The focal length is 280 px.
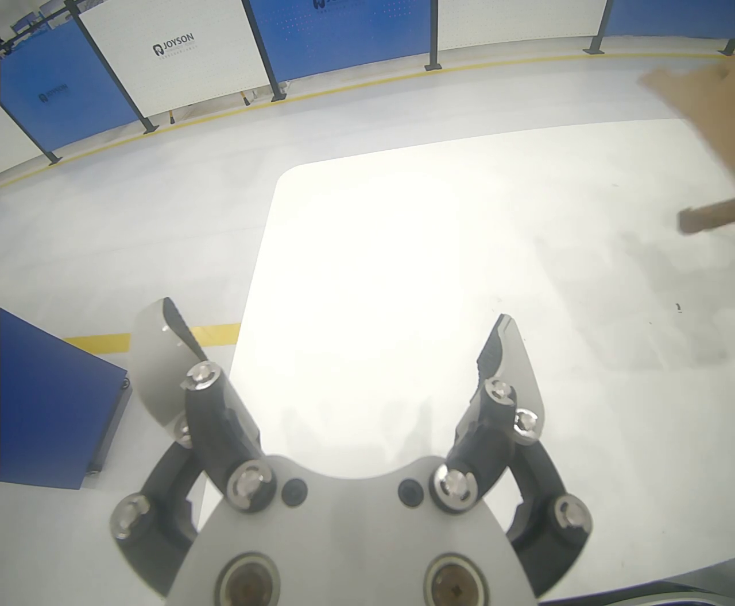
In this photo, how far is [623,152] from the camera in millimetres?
409

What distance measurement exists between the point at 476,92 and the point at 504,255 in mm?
2423

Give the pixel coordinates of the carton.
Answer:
(707, 217)

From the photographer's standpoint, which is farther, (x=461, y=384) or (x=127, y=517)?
(x=461, y=384)

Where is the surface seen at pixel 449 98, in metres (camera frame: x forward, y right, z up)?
(2.032, 0.708, 1.555)

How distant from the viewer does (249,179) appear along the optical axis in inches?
72.41

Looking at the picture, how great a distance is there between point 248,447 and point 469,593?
0.060 meters

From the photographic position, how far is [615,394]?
0.754ft

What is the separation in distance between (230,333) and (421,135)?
5.596 feet

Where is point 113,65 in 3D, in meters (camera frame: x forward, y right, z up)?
(2.333, -2.321, 2.257)

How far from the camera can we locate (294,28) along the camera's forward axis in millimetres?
2184

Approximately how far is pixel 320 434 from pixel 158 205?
2.250m

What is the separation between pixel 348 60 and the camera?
2.421 metres

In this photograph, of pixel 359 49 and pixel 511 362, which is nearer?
pixel 511 362

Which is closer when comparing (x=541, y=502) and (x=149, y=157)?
(x=541, y=502)

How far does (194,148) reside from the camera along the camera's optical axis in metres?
2.320

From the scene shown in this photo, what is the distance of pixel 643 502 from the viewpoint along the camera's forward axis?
18.4 centimetres

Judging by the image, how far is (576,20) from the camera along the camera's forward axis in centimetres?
198.0
